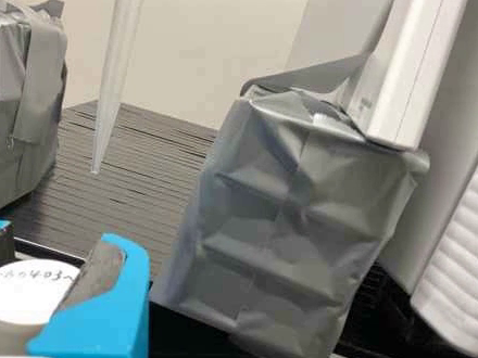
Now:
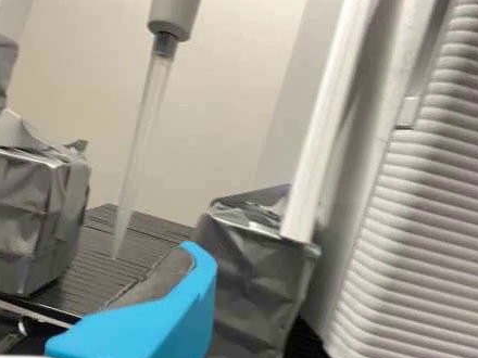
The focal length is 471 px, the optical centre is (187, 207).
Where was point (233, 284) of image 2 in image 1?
[279, 213]
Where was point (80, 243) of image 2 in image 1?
[63, 146]
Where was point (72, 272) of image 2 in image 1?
[52, 186]
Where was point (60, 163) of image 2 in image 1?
[12, 22]
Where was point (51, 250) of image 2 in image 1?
[13, 156]
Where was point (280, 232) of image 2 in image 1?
[366, 131]
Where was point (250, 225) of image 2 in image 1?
[314, 119]
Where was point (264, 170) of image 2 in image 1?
[303, 49]
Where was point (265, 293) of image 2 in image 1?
[331, 226]
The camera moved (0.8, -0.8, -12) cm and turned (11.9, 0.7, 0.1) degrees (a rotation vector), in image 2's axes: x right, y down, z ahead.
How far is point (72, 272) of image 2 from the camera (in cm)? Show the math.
Same point in image 1: (52, 186)
Lens distortion: small
With the camera's turn undone = (52, 186) rotated by (-11.9, -0.7, -0.1) degrees = (44, 285)
Parallax in x = 44 - 72 = -28 px
Pixels from centre = 44 - 187 = -143 px
Depth = (focal length × move right - pixels from centre × move ahead) / parallax = (471 × 0.8 - (-143) × (-12)) / (-28) = (376.8 - 1716) / (-28) = -1339.2 / (-28) = 47.8 cm
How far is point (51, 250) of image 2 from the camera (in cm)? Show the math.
Same point in image 1: (13, 156)
Lens distortion: small
With the camera's turn undone = (13, 156) rotated by (-11.9, -0.7, -0.1) degrees = (7, 254)
Parallax in x = 7 - 51 = -44 px
Pixels from centre = 7 - 187 = -180 px
Depth = (focal length × move right - pixels from centre × move ahead) / parallax = (471 × 0.8 - (-180) × (-12)) / (-44) = (376.8 - 2160) / (-44) = -1783.2 / (-44) = 40.5 cm
